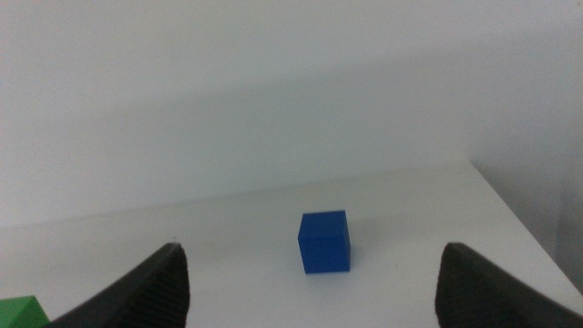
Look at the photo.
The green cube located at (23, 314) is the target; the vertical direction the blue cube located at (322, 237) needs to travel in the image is down.
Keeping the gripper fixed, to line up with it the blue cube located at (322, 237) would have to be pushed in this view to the left.
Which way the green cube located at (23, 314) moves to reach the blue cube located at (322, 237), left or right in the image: right.
